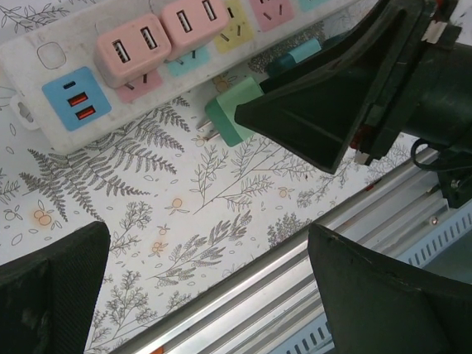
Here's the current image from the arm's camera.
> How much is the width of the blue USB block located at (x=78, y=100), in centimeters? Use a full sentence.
From the image, the width of the blue USB block located at (x=78, y=100) is estimated at 3.3 cm.
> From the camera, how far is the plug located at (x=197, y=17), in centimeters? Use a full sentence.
The range from the camera to the plug located at (x=197, y=17) is 19.4 cm.
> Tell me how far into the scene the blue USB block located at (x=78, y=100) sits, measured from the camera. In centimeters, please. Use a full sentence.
The z-distance from the camera to the blue USB block located at (x=78, y=100) is 22.0 cm.
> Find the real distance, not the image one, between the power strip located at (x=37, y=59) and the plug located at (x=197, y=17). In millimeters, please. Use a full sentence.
Measured point to point, the power strip located at (x=37, y=59) and the plug located at (x=197, y=17) are 107 mm apart.
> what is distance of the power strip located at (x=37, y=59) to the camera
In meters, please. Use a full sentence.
The z-distance from the camera to the power strip located at (x=37, y=59) is 0.208 m.
